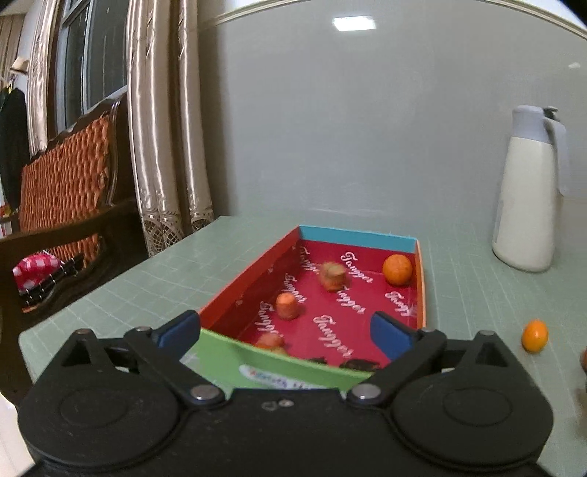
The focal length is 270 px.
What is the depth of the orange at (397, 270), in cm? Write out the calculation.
Actual span ≈ 3.9 cm
Opposite edges: (397, 254), (397, 286)
Span in pixels = 286 - 254 = 32 px
Depth = focal length * actual span / span in pixels = 270 * 3.9 / 32 = 32.9 cm
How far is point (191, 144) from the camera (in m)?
0.572
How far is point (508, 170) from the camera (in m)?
0.317
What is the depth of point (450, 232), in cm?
48.8
